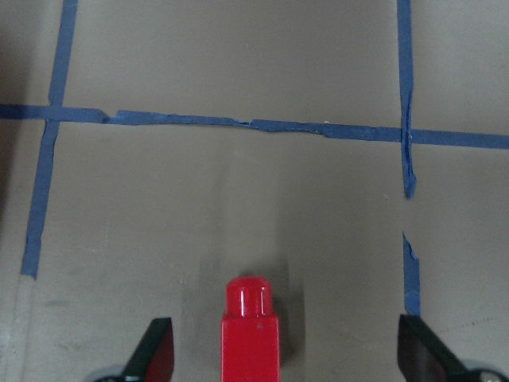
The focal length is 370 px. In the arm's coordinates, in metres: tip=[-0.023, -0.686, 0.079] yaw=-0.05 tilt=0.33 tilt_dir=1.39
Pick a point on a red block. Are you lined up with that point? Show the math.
Red block: pixel (250, 324)
Where the gripper would land: (274, 312)
Gap right in the picture ~ -0.014 m
Gap up in the picture ~ -0.006 m
Picture right, in the arm's axes = (cos(yaw), sin(yaw)) = (cos(-0.05), sin(-0.05)) = (0.999, -0.050)
Picture up, in the arm's axes = (-sin(yaw), cos(yaw)) = (0.050, 0.999)
Move = gap right * picture right + gap up * picture up = -0.014 * (0.999, -0.050) + (-0.006) * (0.050, 0.999) = (-0.014, -0.005) m
Goal = tip + move = (-0.023, -0.686) + (-0.014, -0.005) = (-0.037, -0.691) m
Distance to move = sqrt((-0.014)**2 + (-0.005)**2) = 0.015 m
Lined up (within 0.02 m)? 0.015 < 0.02, so yes
